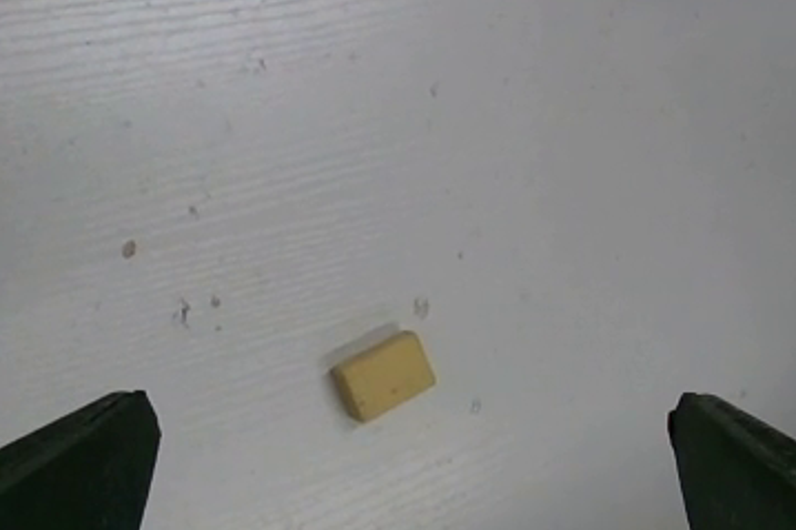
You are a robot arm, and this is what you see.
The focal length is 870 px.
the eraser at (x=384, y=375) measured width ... 2.4 cm.
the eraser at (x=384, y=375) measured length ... 3.5 cm.
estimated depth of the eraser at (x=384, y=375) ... 31.5 cm.
